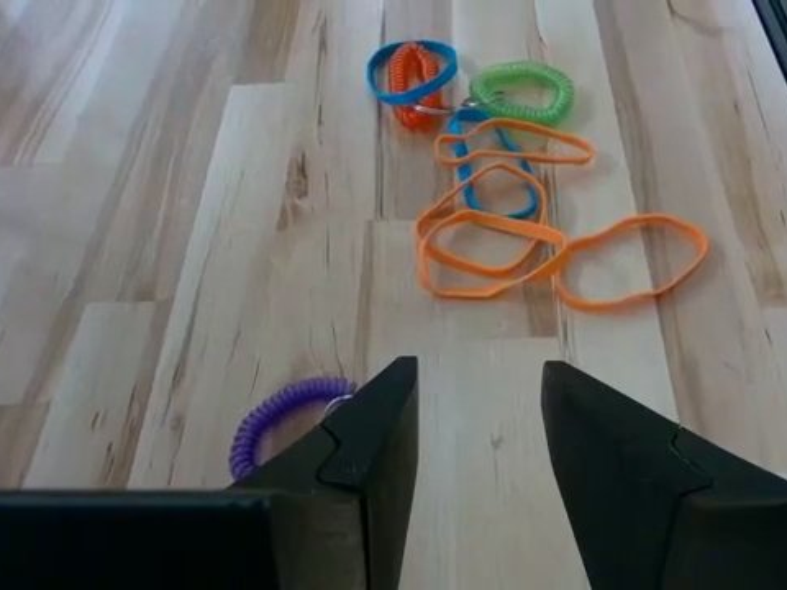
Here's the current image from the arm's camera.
Q: how far is the green coil off the gripper centerline, left or right?
(a) 3.7 centimeters left
(b) 3.7 centimeters right
A: (b)
Q: find the forward offset of the green coil from the fingertips along the approach axis
(a) 22.5 centimeters
(b) 36.0 centimeters
A: (a)
Q: What's the end-effector-frame vertical offset between the gripper's line and the green coil?
(a) 7.3 centimeters down
(b) 7.3 centimeters up
A: (b)
